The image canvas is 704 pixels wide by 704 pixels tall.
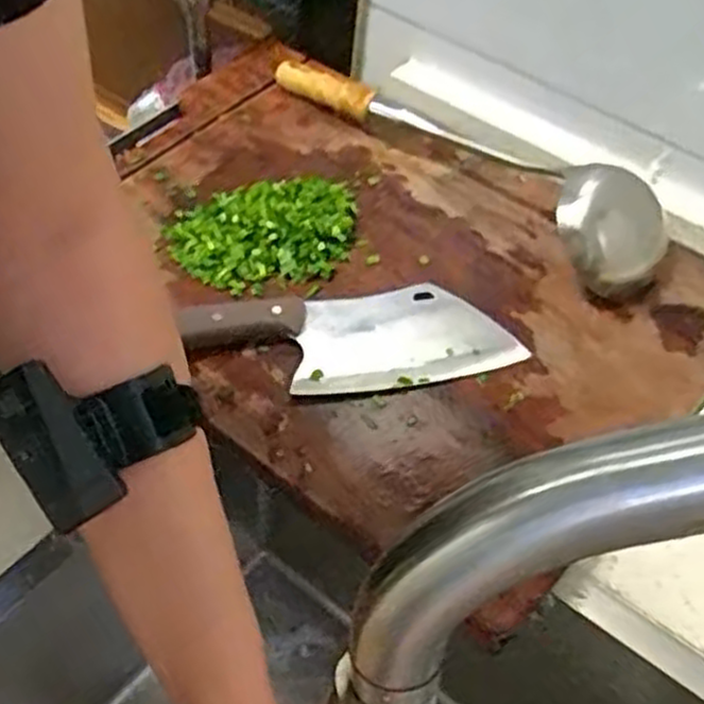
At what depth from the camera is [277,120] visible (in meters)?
0.711

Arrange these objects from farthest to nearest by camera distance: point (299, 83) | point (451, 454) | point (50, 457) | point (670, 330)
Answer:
point (299, 83), point (670, 330), point (451, 454), point (50, 457)

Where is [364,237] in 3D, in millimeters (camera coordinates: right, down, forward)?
(7, -82, 628)

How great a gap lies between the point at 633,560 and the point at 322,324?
245 millimetres

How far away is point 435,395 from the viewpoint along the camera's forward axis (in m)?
0.539

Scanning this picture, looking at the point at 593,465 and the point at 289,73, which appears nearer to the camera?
the point at 593,465

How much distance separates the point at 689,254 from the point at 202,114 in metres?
0.401

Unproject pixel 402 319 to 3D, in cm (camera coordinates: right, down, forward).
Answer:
(3.3, -2.0, 57.3)

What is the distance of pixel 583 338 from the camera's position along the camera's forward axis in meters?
0.577

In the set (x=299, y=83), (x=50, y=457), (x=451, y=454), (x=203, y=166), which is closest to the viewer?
(x=50, y=457)

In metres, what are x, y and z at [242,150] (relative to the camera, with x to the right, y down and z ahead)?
(-0.092, -0.161, 0.689)

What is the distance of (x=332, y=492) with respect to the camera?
0.492 meters

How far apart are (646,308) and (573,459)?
458 mm

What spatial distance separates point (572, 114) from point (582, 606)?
39.6 cm

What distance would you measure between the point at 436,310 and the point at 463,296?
3.6cm

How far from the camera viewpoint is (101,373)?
35.0cm

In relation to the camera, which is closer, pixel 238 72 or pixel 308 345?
pixel 308 345

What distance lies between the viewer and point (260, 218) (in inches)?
23.77

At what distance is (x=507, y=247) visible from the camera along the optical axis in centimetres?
63.5

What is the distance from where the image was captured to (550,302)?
60.0 centimetres

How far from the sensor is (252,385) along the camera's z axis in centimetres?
53.4

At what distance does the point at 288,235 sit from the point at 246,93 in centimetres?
19.6
